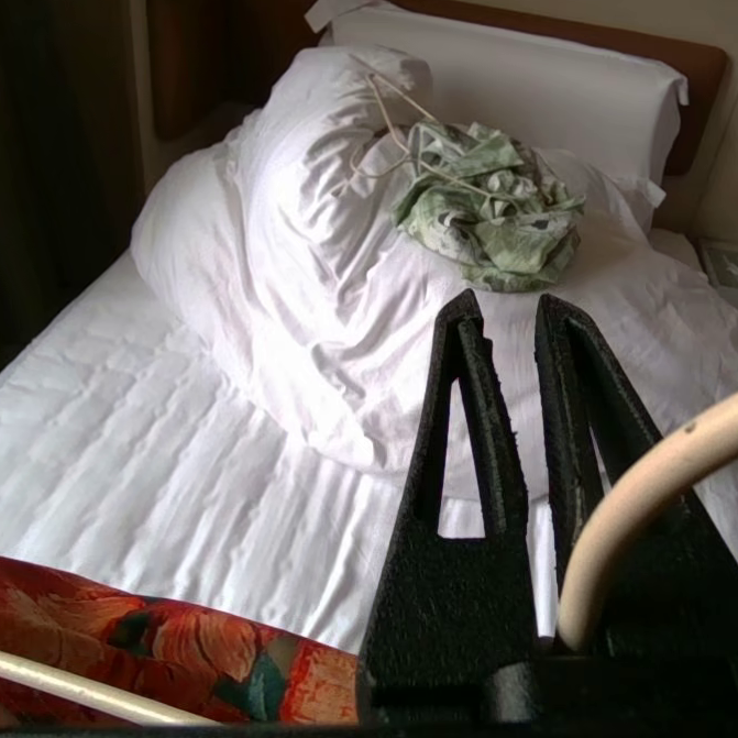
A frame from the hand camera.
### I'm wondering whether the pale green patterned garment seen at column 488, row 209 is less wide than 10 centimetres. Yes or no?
No.

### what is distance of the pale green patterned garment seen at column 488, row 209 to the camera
94.9 centimetres.

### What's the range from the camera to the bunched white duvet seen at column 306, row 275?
98.6 centimetres.

